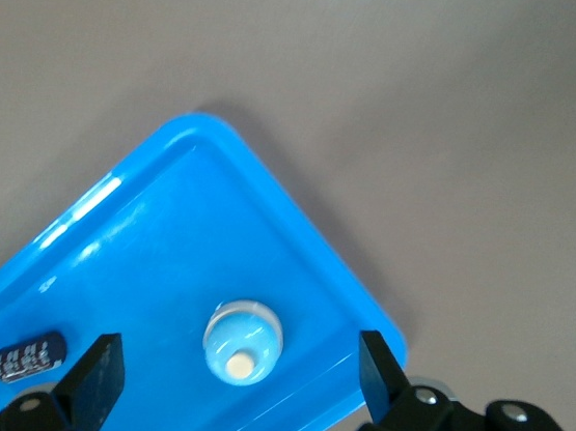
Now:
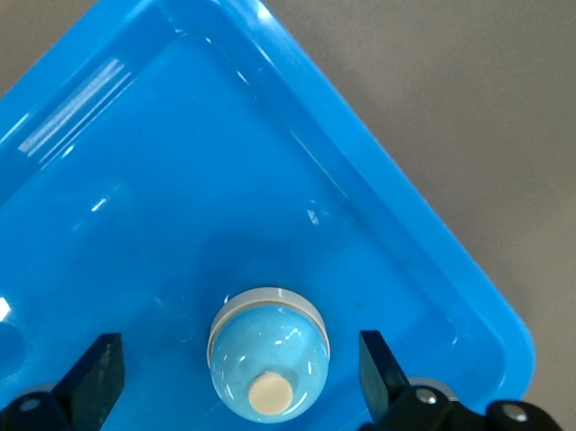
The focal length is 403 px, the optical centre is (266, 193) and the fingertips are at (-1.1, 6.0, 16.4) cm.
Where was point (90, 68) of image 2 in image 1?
[142, 172]
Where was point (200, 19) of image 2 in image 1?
[206, 144]
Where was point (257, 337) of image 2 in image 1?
[235, 331]
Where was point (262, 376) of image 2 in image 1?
[235, 355]
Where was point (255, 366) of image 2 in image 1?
[232, 349]
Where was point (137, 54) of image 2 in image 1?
[168, 162]
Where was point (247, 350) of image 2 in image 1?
[228, 339]
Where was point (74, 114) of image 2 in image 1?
[131, 194]
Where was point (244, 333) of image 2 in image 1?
[227, 328]
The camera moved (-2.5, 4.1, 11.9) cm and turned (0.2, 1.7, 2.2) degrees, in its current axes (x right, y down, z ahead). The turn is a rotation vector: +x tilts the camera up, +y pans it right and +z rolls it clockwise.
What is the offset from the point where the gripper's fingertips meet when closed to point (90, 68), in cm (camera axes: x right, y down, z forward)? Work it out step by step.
In image 1: (142, 172)
Lens distortion: small
Corrected for the turn = (142, 172) rotated by (-0.2, -1.7, -2.2) degrees = (128, 178)
Parallax in y = 178 - 68 = 110 px
Pixels from centre = 178 - 193 = -15 px
Depth = (focal length * move down - pixels from centre * move ahead) / parallax = (403 * 4.1 - (-15) * 11.9) / 110 = (1652.3 - (-178.5)) / 110 = 1830.8 / 110 = 16.6 cm
Right of the camera = (x - centre x) * depth / focal length = (90 - 266) * 16.6 / 403 = -7.2 cm
Down from the camera = (y - centre y) * depth / focal length = (68 - 193) * 16.6 / 403 = -5.1 cm
From the fingertips = (right, down, depth) - fingertips = (-7.2, -5.1, 16.6) - (-1.1, 6.0, 16.4) = (-6.1, -11.1, 0.2) cm
Would closing now pinch that exact spot? no
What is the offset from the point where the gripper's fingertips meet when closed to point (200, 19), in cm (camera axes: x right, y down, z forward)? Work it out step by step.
In image 1: (206, 144)
Lens distortion: small
Corrected for the turn = (206, 144) rotated by (-0.2, -1.7, -2.2) degrees = (192, 148)
Parallax in y = 148 - 19 = 129 px
Pixels from centre = 148 - 193 = -45 px
Depth = (focal length * move down - pixels from centre * move ahead) / parallax = (403 * 4.1 - (-45) * 11.9) / 129 = (1652.3 - (-535.5)) / 129 = 2187.8 / 129 = 17.0 cm
Right of the camera = (x - centre x) * depth / focal length = (200 - 266) * 17.0 / 403 = -2.8 cm
Down from the camera = (y - centre y) * depth / focal length = (19 - 193) * 17.0 / 403 = -7.3 cm
From the fingertips = (right, down, depth) - fingertips = (-2.8, -7.3, 17.0) - (-1.1, 6.0, 16.4) = (-1.7, -13.3, 0.6) cm
Would closing now pinch that exact spot? no
